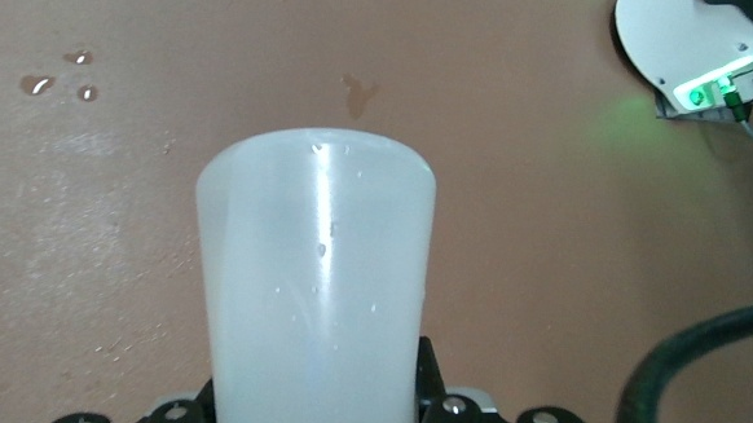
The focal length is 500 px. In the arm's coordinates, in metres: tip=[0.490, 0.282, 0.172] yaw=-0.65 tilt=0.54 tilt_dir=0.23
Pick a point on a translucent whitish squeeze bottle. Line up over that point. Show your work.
Translucent whitish squeeze bottle: at (317, 291)
Where the gripper would land: (332, 360)
Error right in the image ≈ -0.020 m
Error up in the image ≈ 0.018 m
Image right, in the arm's axes = (cos(yaw), sin(yaw)) = (cos(-0.65), sin(-0.65)) = (0.796, -0.605)
Image up, in the arm's axes = (-sin(yaw), cos(yaw)) = (0.605, 0.796)
Move = error right × image right + error up × image up = -0.020 × (0.796, -0.605) + 0.018 × (0.605, 0.796) = (-0.005, 0.026) m
New position = tip + move = (0.490, 0.282) + (-0.005, 0.026) = (0.485, 0.308) m
Length of the move = √((-0.005)² + 0.026²) = 0.026 m
Lined up before the move (within 0.02 m)? 0.026 ≥ 0.02, so no
